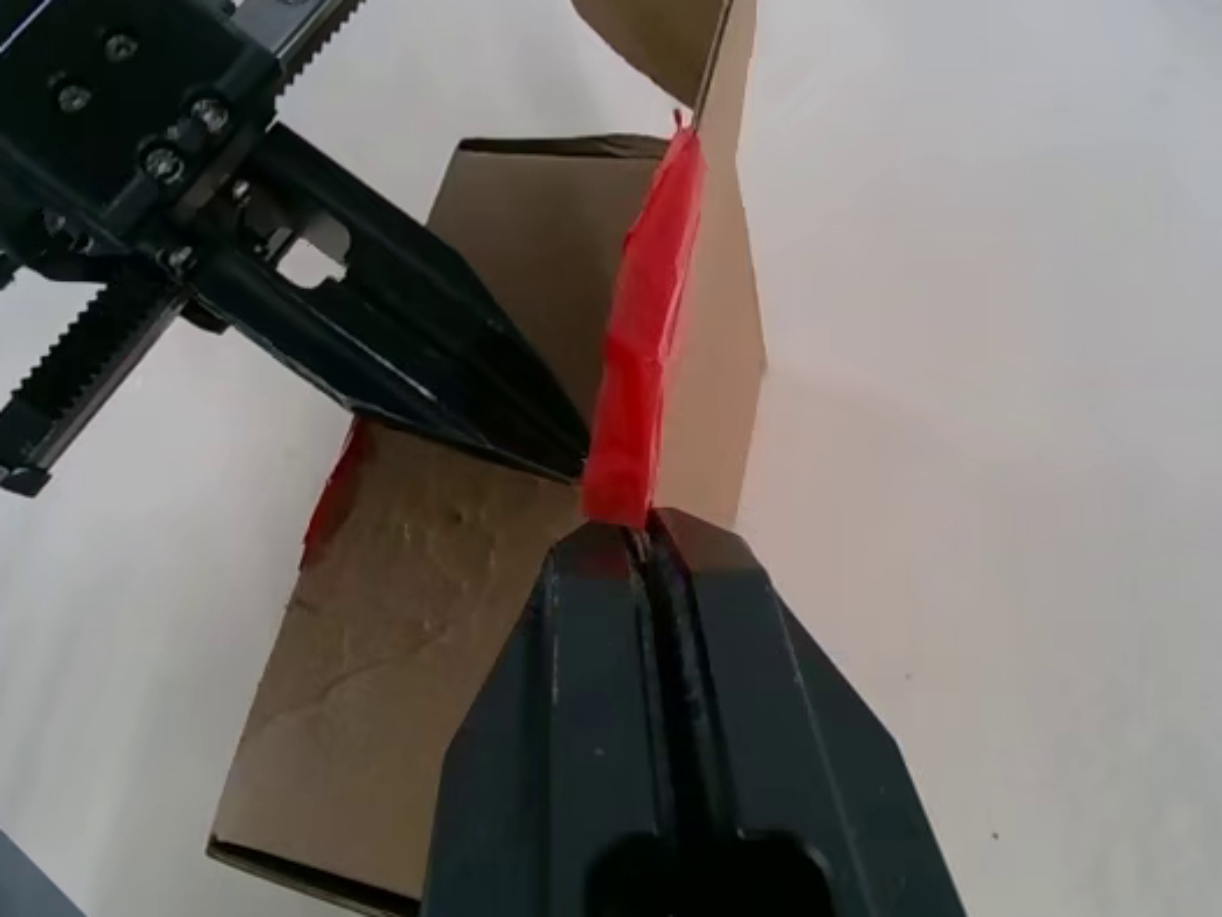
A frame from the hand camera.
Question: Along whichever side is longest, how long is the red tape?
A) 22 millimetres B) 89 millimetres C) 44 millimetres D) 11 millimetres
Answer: C) 44 millimetres

